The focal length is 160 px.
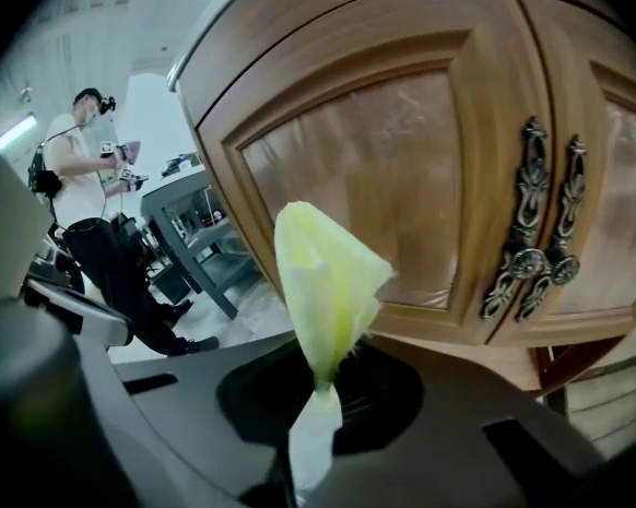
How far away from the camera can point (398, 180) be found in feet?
0.290

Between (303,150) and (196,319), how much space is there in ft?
4.211

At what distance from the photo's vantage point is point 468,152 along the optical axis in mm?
57

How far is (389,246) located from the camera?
0.390ft

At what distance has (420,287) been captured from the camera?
12.5 centimetres

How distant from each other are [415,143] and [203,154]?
206 millimetres

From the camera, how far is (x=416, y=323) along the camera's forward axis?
14.7 centimetres

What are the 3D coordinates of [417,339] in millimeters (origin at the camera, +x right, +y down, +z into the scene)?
(108, 95, 153)

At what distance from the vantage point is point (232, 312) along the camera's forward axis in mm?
854

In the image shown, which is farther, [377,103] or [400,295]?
[400,295]

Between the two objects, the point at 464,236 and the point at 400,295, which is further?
the point at 400,295

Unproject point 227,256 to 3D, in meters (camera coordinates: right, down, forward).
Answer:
(-0.663, 0.020, 1.142)

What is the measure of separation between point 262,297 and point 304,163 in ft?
3.033

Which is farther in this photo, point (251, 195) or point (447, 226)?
point (251, 195)

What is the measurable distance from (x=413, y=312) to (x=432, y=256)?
6.9 centimetres

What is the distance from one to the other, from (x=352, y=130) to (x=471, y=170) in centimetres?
7.2

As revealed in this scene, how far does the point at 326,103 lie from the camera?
78 millimetres

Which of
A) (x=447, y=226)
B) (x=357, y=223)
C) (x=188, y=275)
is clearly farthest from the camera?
(x=188, y=275)

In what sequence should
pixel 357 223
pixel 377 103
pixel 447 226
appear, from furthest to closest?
pixel 357 223
pixel 447 226
pixel 377 103

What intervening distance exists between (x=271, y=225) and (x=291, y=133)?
0.314ft

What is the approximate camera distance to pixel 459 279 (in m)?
0.100

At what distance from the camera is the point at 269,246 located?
194 mm

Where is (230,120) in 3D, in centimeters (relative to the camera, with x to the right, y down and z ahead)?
(-7.8, -11.4, 11.0)
